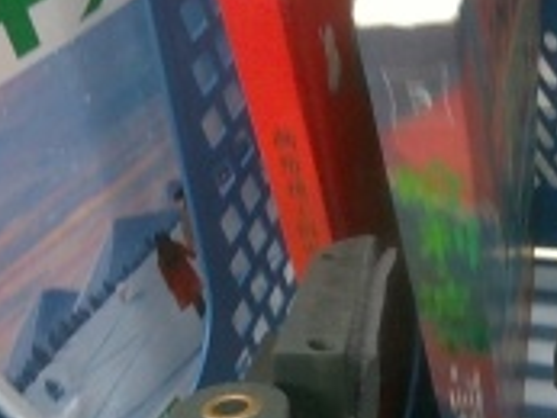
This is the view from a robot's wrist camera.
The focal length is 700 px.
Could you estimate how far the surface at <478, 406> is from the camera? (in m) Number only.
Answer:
0.171
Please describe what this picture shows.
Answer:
The picture shows a close view of upright books or similar items, including one with a snowy scene and a figure in red, beside a blue perforated panel, with dark grey gripper parts in the foreground.
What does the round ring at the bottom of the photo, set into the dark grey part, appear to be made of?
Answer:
It appears to be made of a brass-like metal.
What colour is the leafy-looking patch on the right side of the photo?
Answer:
Bright green
